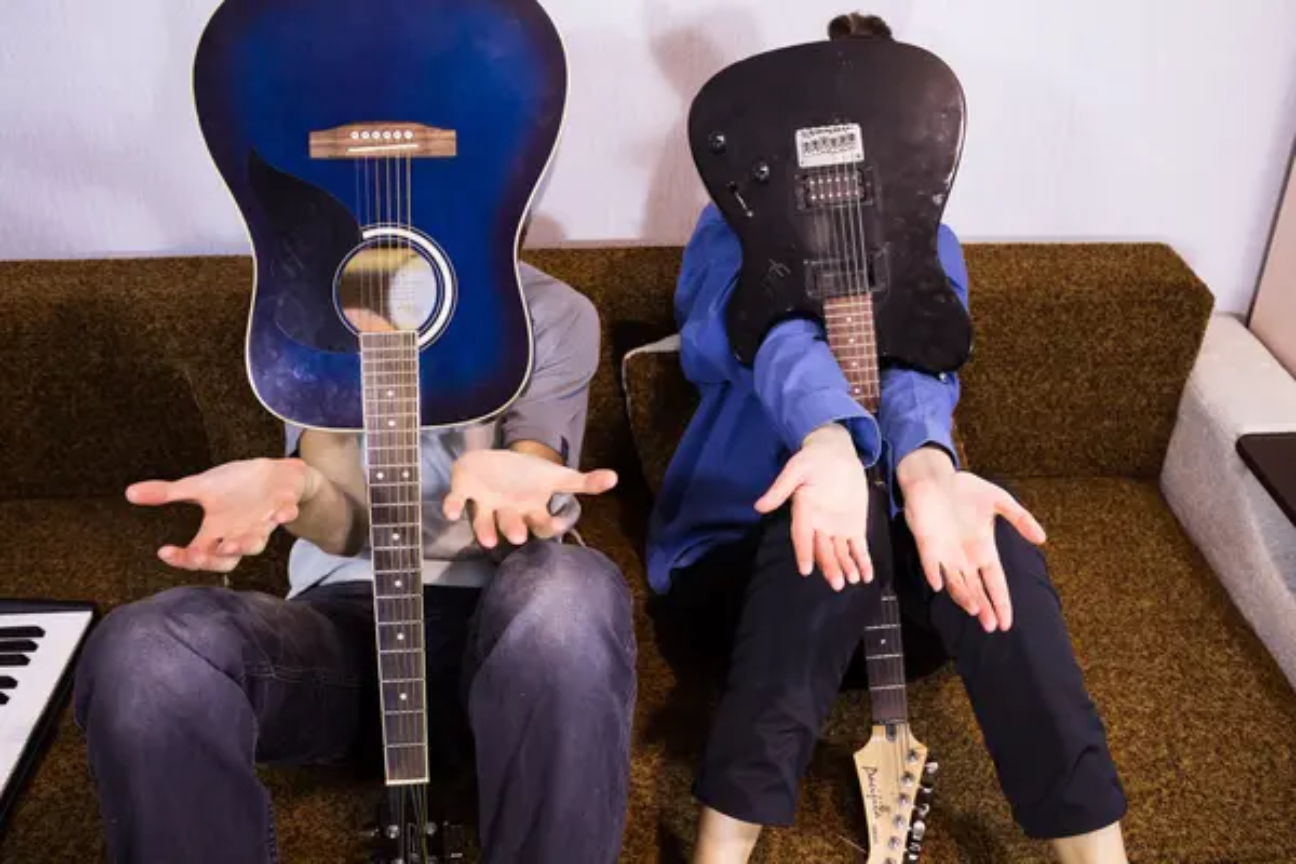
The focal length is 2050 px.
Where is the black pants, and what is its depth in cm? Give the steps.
Location: (821, 651)
Opposite edges: (657, 621), (1102, 729)
Size in pixels = √((1102 - 657)² + (729 - 621)²) = 458 px
Real size ≈ 47.9 cm
Depth = focal length × real size / size in pixels = 2050 × 47.9 / 458 = 214.4 cm
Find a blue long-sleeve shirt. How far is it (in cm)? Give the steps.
Location: (770, 405)
Opposite edges: (649, 525), (960, 249)
Size in pixels = √((960 - 649)² + (525 - 249)²) = 416 px
Real size ≈ 47.8 cm
Depth = focal length × real size / size in pixels = 2050 × 47.8 / 416 = 235.6 cm
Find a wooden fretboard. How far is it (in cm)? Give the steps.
Location: (396, 545)
Opposite edges: (387, 333), (405, 783)
Size in pixels = √((405 - 387)² + (783 - 333)²) = 450 px
Real size ≈ 45.5 cm
Depth = focal length × real size / size in pixels = 2050 × 45.5 / 450 = 207.3 cm
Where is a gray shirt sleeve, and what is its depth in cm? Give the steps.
Location: (556, 368)
Opposite edges: (554, 450), (560, 284)
Size in pixels = √((560 - 554)² + (450 - 284)²) = 166 px
Real size ≈ 18.7 cm
Depth = focal length × real size / size in pixels = 2050 × 18.7 / 166 = 230.9 cm
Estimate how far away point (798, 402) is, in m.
2.147
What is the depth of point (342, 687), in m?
2.177
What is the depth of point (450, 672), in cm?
223.7
